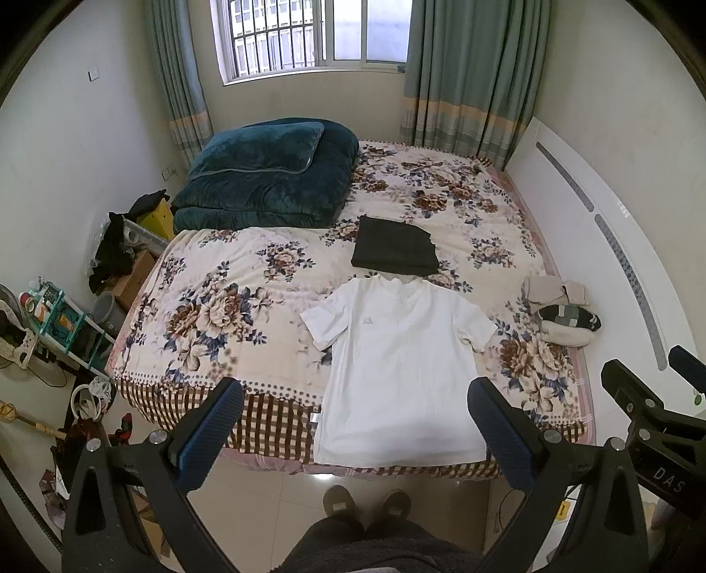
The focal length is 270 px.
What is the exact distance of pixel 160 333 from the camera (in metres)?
0.773

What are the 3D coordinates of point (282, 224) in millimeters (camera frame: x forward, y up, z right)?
(1060, 318, -323)

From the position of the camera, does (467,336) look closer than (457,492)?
Yes

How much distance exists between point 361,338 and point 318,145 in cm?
110.2

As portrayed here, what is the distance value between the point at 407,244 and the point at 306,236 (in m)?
0.394

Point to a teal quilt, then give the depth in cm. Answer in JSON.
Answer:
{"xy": [265, 176], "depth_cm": 110.3}

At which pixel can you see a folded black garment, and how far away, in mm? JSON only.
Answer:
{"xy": [395, 249], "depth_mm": 950}

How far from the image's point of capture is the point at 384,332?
812 mm

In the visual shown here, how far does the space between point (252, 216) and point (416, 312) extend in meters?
0.781

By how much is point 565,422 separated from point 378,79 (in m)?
2.319

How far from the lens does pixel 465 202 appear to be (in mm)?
1208

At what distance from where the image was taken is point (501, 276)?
0.959m

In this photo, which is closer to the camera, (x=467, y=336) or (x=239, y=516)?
(x=467, y=336)

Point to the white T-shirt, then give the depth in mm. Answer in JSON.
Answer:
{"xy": [397, 366], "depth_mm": 756}

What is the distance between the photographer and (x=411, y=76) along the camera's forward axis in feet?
4.641

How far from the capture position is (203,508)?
1.022 m

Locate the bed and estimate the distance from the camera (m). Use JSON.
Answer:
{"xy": [212, 318], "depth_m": 0.817}

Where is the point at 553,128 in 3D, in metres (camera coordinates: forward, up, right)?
(1.199, 1.174, 1.310)

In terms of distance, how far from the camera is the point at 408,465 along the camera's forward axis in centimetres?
60.9

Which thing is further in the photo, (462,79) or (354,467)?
(462,79)

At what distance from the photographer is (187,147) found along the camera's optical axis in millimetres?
1926
